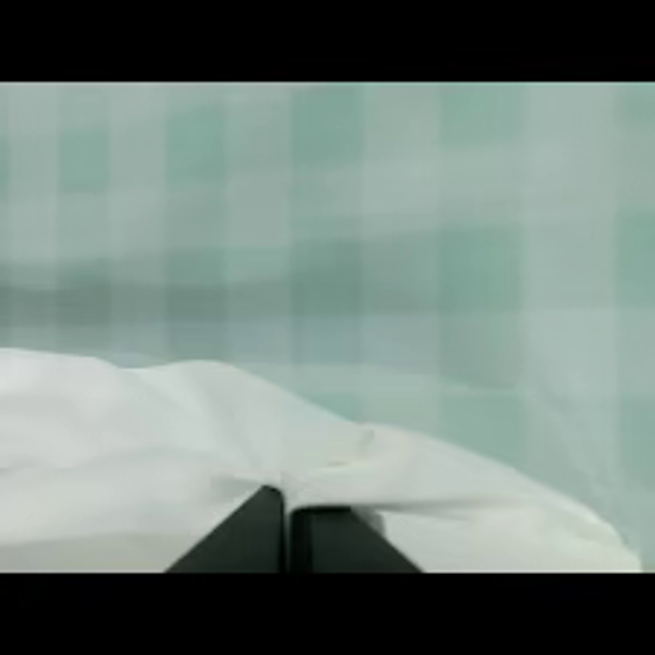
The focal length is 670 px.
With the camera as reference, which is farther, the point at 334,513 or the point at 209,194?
the point at 209,194

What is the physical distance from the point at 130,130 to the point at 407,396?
226mm

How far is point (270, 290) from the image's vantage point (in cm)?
36.2

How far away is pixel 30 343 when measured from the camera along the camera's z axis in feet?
1.389

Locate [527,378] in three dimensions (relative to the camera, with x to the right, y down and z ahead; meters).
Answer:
(0.113, 0.007, 0.311)

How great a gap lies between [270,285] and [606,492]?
0.627 feet

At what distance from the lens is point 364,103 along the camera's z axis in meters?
0.346

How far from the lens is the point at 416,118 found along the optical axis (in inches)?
13.16

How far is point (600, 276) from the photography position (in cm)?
30.0

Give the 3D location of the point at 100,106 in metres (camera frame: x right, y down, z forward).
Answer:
(-0.110, -0.154, 0.403)

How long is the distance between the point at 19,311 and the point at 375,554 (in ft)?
1.141

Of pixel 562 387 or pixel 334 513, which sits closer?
pixel 334 513

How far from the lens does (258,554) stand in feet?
0.455

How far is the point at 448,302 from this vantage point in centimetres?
32.6

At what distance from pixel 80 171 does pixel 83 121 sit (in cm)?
3.0

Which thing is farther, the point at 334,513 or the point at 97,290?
the point at 97,290

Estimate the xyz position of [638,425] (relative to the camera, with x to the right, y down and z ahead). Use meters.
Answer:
(0.153, 0.027, 0.291)

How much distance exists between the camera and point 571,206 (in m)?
0.305

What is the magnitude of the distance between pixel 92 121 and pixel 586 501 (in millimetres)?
342

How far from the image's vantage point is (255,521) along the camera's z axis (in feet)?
0.512

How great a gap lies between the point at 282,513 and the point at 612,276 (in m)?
0.210
